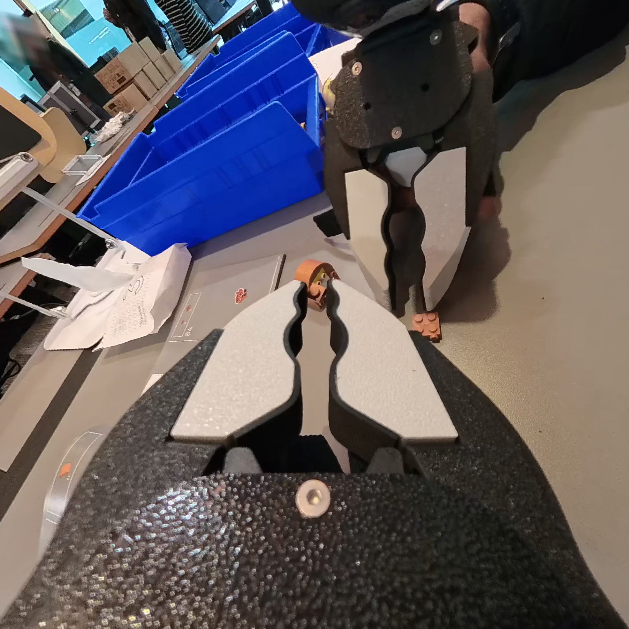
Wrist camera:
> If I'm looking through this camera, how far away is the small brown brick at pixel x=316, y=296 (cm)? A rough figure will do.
The small brown brick at pixel x=316, y=296 sits 22 centimeters from the camera.
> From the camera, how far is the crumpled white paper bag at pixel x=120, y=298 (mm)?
The depth of the crumpled white paper bag at pixel x=120, y=298 is 350 millimeters.
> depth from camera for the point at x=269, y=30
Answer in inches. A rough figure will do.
In camera coordinates, the point at x=269, y=30 has a depth of 24 inches.
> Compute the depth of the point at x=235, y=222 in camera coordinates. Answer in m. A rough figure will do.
From the viewpoint of this photo, the point at x=235, y=222 is 0.35 meters away.
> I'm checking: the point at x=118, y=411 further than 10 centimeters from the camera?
yes
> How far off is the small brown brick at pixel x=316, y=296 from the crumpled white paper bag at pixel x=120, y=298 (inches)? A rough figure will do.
Between the crumpled white paper bag at pixel x=120, y=298 and the small brown brick at pixel x=316, y=296, the distance is 11 inches.
